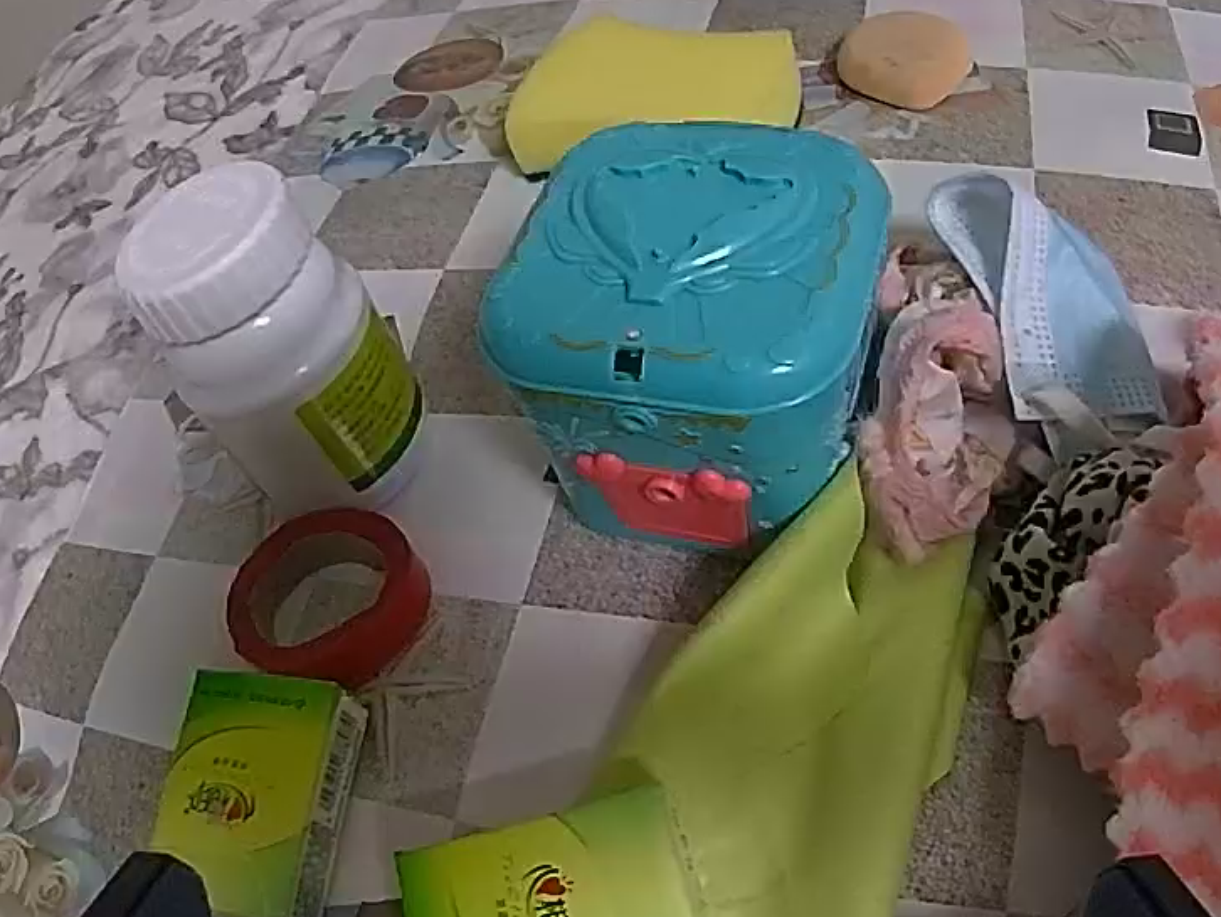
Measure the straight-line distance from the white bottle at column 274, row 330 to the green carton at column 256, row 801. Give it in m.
0.115 m
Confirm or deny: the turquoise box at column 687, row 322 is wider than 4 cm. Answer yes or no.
yes
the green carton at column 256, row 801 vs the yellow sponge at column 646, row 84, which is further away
the yellow sponge
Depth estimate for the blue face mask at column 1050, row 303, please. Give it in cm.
23.9 cm
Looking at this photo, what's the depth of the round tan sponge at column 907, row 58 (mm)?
337 mm
